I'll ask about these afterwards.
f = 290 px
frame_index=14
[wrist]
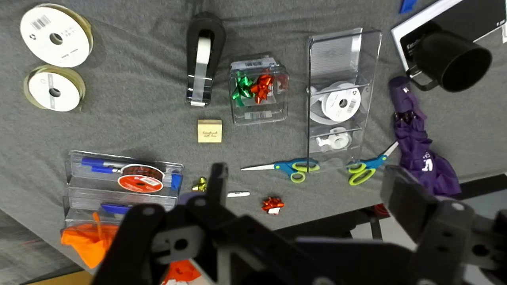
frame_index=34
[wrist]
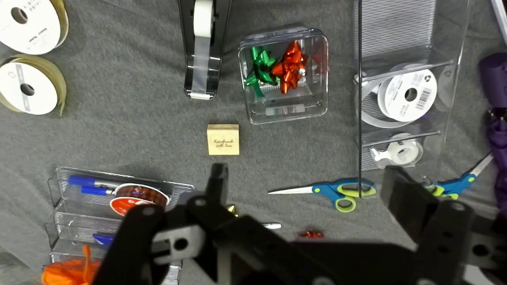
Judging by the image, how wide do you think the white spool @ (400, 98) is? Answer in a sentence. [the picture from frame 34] Measured across, the white spool @ (400, 98) comes to 89 millimeters.
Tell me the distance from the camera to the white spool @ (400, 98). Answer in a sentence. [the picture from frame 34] The range from the camera to the white spool @ (400, 98) is 427 millimeters.
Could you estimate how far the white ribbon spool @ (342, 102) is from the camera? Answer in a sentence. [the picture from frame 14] The camera sees the white ribbon spool @ (342, 102) at a depth of 630 millimeters.
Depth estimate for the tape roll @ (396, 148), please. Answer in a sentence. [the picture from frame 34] The scene depth at the tape roll @ (396, 148) is 500 millimeters.
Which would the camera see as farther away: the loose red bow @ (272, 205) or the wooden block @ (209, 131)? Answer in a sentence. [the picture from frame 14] When the loose red bow @ (272, 205) and the wooden block @ (209, 131) are compared by camera distance, the farther is the loose red bow.
